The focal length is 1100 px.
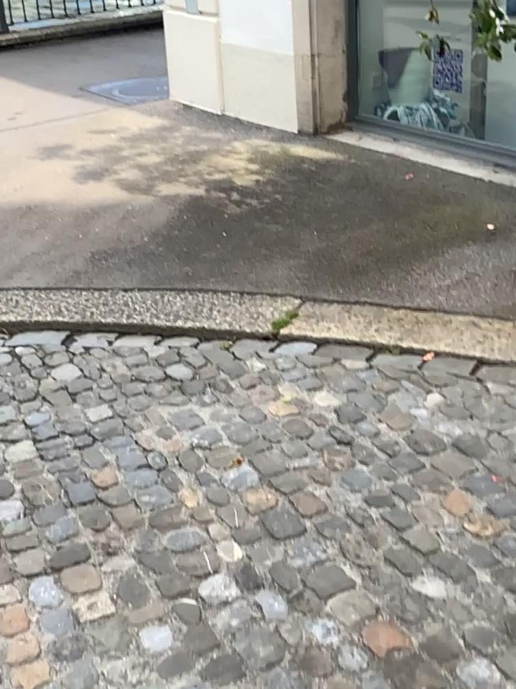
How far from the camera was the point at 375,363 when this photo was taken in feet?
11.9

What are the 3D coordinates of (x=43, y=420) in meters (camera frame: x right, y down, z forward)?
(-0.67, 0.24, 3.47)

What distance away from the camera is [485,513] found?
2735mm

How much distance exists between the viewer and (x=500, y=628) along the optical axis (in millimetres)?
2318

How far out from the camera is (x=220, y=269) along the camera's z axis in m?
4.48

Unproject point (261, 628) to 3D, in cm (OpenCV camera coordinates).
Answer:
(1, 61, 240)

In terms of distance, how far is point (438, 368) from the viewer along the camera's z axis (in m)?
3.55

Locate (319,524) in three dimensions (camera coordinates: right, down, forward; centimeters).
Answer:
(15, 45, 277)

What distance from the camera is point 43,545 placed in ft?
9.19

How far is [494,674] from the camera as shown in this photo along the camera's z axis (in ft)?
7.18

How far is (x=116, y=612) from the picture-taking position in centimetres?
251

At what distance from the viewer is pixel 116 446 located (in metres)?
3.27
